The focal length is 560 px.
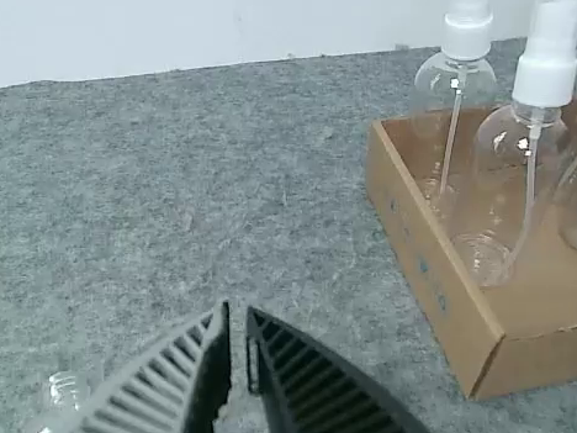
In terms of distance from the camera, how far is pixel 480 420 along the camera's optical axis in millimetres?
244

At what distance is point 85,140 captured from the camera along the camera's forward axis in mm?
389

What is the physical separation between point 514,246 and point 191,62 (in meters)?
0.293

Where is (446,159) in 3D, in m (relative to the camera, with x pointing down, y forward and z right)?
(-0.033, 0.326, 0.093)

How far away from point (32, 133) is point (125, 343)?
199mm

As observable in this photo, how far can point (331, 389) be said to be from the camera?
0.322 ft

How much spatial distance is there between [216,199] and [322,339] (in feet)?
0.392

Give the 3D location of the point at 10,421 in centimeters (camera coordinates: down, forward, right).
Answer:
(8.9, 24.1, -12.0)

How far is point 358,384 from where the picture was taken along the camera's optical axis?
98 millimetres

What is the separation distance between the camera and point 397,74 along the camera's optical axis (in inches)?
18.01

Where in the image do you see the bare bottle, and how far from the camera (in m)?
(63, 394), 0.250 m

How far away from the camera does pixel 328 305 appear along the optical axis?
11.31 inches

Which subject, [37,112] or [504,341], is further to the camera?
[37,112]

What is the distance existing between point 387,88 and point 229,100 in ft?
0.411

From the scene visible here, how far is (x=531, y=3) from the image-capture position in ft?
1.594

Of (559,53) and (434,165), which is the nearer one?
(559,53)

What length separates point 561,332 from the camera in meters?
0.220

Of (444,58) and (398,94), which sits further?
(398,94)
